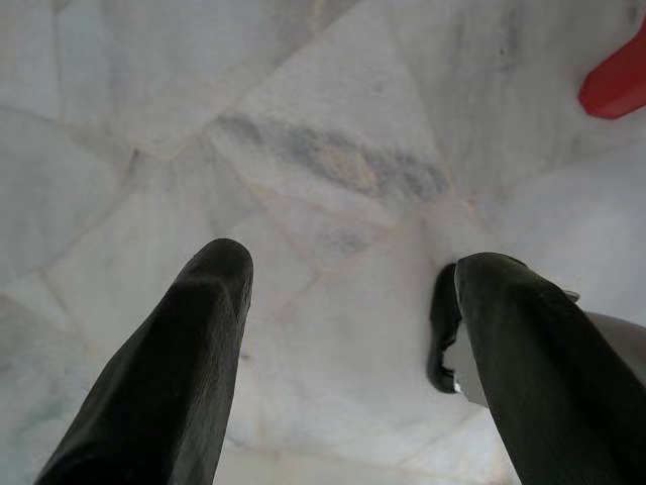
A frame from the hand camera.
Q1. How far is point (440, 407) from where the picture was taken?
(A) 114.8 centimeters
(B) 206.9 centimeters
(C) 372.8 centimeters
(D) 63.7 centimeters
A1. (D) 63.7 centimeters

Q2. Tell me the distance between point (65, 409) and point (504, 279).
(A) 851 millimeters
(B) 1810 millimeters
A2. (A) 851 millimeters

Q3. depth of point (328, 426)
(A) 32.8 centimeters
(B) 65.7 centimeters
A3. (B) 65.7 centimeters

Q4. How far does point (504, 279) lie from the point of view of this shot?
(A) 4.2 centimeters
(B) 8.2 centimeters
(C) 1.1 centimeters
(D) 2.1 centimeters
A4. (B) 8.2 centimeters

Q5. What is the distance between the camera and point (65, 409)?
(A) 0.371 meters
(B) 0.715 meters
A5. (B) 0.715 meters

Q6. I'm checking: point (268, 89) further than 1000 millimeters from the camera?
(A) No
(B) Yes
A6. (A) No

